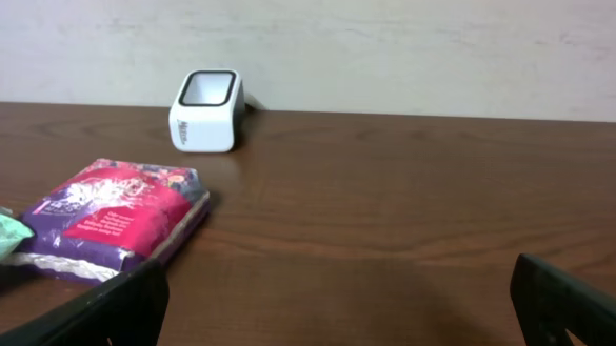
[INFO] the white barcode scanner approach depth from fingertips: 0.377 m
[INFO] the white barcode scanner L/R of the gripper: left
